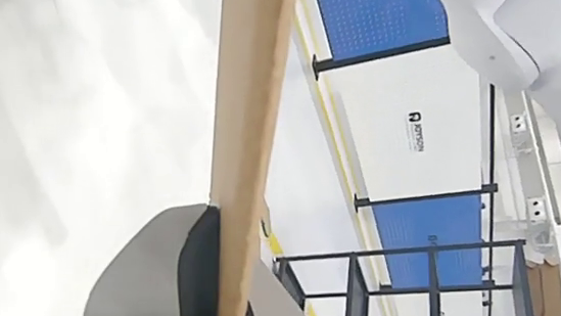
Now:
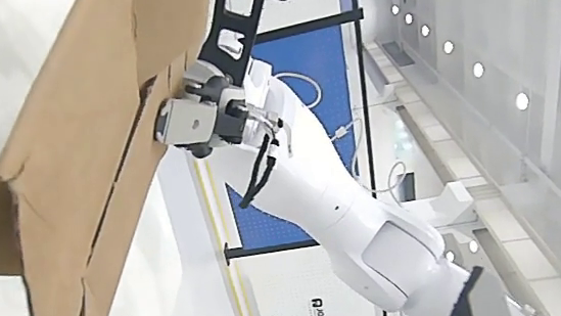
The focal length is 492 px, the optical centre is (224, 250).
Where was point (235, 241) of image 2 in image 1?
[324, 52]
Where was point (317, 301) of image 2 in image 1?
[415, 114]
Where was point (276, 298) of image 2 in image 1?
[369, 113]
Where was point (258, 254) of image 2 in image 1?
[350, 64]
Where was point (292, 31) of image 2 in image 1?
out of view
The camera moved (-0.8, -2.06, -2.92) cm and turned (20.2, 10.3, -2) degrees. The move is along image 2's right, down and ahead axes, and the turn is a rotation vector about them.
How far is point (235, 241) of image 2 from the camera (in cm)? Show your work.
Match in image 1: (324, 52)
Lens distortion: small
With the camera's turn undone = (324, 52) rotated by (-20.2, -10.3, 2) degrees = (233, 239)
Disparity in x = 233 - 235 = -2 px, too small to triangulate
Depth by eye ~ 363.8 cm
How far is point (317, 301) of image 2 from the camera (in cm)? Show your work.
Match in image 1: (415, 114)
Lens distortion: small
With the camera's turn undone = (415, 114) rotated by (-20.2, -10.3, 2) degrees = (315, 298)
Disparity in y = 298 - 301 = -3 px, too small to triangulate
Depth by eye ~ 377.2 cm
